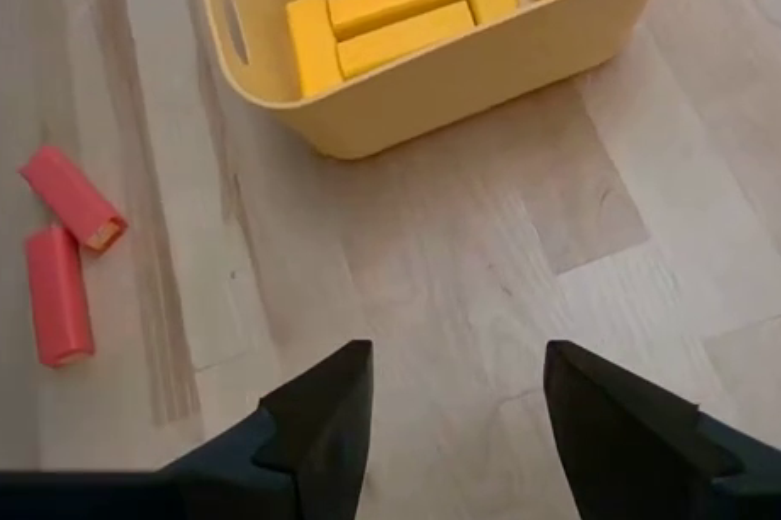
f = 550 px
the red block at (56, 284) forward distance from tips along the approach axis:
17.4 cm
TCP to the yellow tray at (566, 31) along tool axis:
15.3 cm
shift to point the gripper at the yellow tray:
right: 5.4 cm / up: 6.7 cm
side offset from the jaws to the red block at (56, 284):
left: 20.2 cm
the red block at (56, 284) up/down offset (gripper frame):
down: 5.8 cm
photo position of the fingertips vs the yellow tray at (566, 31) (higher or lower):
lower
